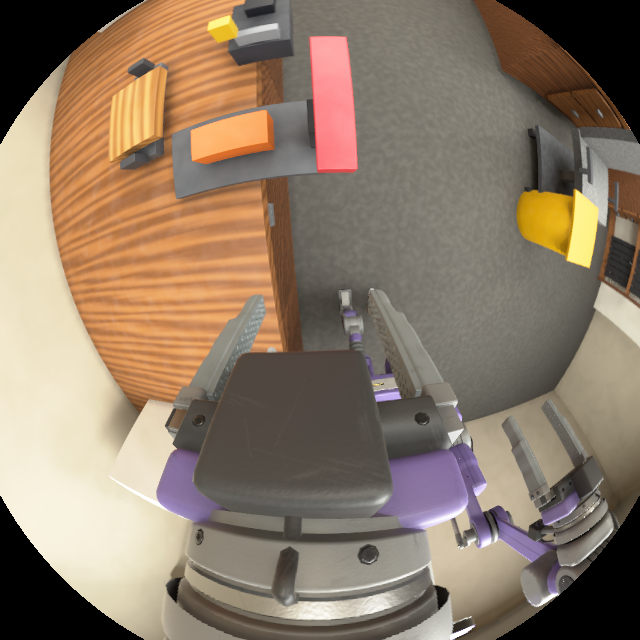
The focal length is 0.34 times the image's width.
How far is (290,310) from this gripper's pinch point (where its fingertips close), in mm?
957

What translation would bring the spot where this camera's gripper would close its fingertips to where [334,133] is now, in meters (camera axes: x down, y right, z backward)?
(-0.198, 0.019, -0.019)

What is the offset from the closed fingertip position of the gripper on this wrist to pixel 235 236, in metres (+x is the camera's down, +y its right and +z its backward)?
(-0.165, -0.178, -0.257)

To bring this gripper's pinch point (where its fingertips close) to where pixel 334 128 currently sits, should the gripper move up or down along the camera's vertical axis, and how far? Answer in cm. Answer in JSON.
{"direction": "up", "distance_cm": 20.4}

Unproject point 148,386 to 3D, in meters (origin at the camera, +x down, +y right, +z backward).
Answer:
(0.278, -0.717, -0.694)

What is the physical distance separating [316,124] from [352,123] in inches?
1.63

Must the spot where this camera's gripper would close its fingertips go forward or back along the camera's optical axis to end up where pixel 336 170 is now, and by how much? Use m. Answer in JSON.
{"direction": "forward", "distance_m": 0.050}

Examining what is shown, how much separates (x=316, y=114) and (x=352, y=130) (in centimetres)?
4.6

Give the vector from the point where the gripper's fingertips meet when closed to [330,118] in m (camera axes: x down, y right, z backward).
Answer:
(-0.216, 0.015, -0.008)

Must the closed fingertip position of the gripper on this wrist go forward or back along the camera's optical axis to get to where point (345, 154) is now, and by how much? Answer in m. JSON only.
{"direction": "forward", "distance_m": 0.032}

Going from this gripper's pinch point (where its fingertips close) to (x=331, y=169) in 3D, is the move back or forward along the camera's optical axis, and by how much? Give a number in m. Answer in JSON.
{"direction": "forward", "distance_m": 0.043}

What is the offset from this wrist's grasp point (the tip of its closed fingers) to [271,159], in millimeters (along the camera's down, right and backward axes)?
(-283, -87, -158)

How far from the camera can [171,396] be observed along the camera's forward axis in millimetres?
713

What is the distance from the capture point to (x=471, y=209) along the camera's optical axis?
3.636ft

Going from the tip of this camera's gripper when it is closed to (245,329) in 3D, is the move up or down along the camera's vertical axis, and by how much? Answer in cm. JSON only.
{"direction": "down", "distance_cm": 2.0}

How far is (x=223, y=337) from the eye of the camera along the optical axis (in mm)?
114

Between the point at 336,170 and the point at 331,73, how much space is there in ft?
0.455

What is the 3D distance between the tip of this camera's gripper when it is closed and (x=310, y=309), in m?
1.342

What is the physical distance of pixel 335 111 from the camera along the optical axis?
0.171 metres

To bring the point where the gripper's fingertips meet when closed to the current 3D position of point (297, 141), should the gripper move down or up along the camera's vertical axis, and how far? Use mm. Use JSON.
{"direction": "up", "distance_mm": 313}
